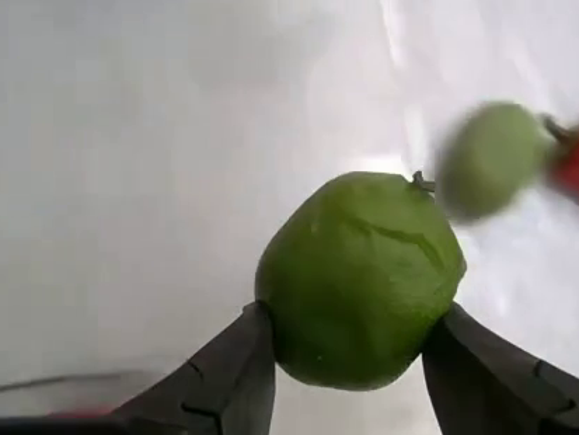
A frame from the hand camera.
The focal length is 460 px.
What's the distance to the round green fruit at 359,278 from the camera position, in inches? 3.6 in
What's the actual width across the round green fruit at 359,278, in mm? 52 mm
